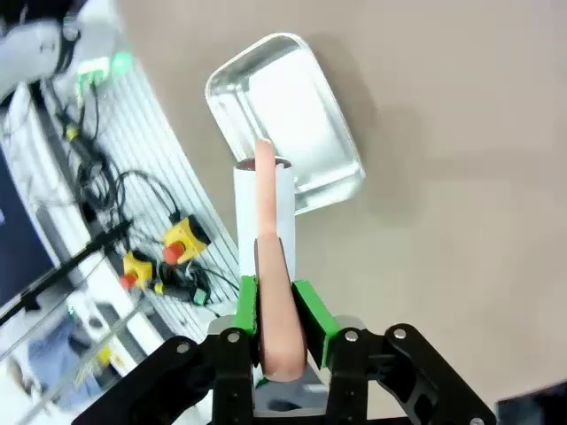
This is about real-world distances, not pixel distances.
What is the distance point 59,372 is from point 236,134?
1831 mm

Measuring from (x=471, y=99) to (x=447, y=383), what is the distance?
0.311m

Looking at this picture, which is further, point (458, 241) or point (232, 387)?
point (458, 241)

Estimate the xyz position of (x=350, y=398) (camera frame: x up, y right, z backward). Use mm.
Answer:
(-52, 19, -81)

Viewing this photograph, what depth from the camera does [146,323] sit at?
0.915 meters

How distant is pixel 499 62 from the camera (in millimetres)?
256

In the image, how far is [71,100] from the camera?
27.13 inches

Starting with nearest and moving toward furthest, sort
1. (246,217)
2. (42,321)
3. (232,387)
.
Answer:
(232,387), (246,217), (42,321)

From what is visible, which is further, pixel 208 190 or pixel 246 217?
pixel 208 190

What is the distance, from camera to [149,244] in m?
0.795

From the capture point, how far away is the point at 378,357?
10.3 cm

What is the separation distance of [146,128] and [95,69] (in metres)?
0.193

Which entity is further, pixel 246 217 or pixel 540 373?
pixel 540 373

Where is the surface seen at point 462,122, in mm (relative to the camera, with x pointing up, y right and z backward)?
(104, 194, -302)

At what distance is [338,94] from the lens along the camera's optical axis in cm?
34.2

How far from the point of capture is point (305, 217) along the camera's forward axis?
42.8cm

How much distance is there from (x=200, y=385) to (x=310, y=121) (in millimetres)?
324

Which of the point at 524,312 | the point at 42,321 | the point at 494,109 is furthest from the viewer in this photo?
the point at 42,321

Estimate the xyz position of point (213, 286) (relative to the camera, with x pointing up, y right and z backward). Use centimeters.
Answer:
(-16.9, -17.6, -77.3)

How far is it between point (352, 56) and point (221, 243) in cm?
49.8

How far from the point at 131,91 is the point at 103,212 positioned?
14.12 inches

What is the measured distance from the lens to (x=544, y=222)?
304 millimetres

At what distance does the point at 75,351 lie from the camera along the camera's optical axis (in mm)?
1465
